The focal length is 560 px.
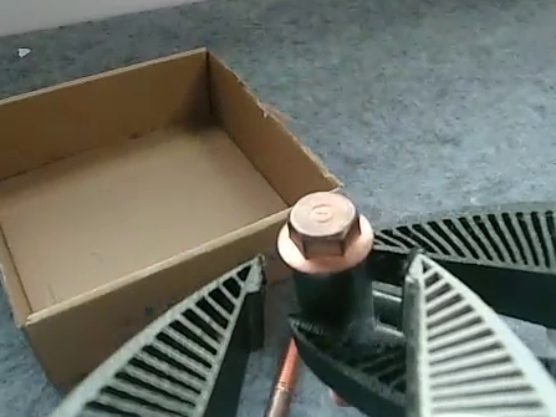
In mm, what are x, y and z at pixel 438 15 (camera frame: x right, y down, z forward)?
(149, -179, 511)

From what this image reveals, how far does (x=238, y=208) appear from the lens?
1.092 ft

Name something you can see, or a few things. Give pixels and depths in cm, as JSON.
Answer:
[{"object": "black sleeve", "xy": [333, 294], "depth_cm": 12.6}, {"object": "bolt", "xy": [324, 232], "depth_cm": 11.7}]

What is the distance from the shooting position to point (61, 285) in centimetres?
29.1

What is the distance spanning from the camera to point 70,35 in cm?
45.5

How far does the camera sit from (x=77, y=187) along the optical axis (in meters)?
0.337

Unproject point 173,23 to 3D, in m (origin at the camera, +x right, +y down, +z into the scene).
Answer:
(-0.089, -0.158, 0.477)

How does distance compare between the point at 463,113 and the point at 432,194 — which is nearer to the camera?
the point at 432,194

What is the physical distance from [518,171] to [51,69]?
34.2 centimetres

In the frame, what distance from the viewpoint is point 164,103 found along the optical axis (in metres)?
0.365

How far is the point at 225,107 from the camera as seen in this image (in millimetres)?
367

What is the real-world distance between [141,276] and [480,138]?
0.265 metres

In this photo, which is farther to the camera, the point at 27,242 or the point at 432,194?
the point at 432,194

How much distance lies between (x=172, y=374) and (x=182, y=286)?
160 mm

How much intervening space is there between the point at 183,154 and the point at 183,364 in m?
0.277

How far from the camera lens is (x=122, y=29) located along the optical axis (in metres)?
0.465

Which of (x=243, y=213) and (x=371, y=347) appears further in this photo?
(x=243, y=213)

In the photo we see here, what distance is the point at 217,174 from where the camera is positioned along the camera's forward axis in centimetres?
35.2
